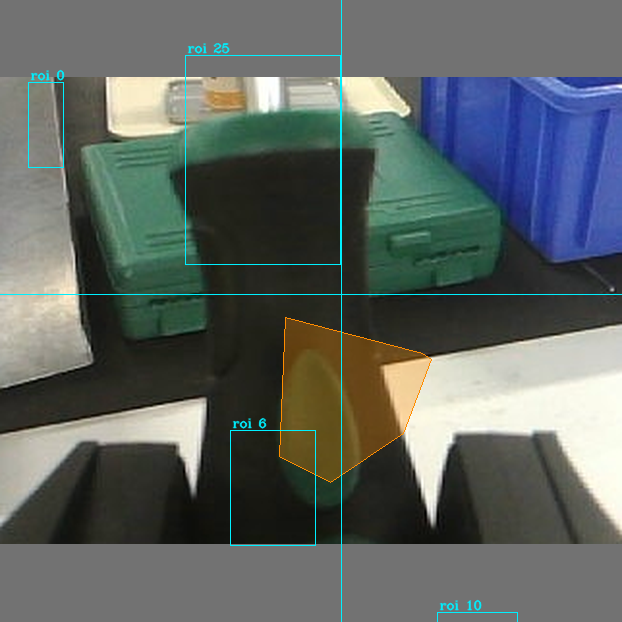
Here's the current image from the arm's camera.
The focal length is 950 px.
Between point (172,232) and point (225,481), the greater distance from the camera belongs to point (172,232).
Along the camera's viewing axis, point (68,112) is 47.7 inches out.
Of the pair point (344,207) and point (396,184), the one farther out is point (396,184).
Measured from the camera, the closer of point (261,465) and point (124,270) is point (261,465).
